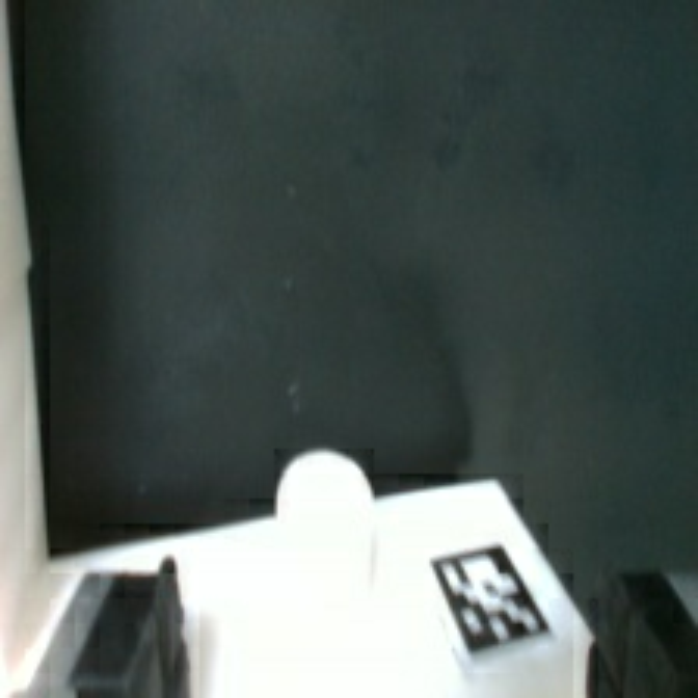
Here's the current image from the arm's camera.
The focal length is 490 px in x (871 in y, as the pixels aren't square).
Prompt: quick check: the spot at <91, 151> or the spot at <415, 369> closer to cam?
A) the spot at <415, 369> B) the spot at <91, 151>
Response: B

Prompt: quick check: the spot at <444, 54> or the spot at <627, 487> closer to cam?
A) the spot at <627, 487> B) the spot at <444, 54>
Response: B

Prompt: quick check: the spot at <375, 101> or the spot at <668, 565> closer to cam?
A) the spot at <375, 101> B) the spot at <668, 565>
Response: A

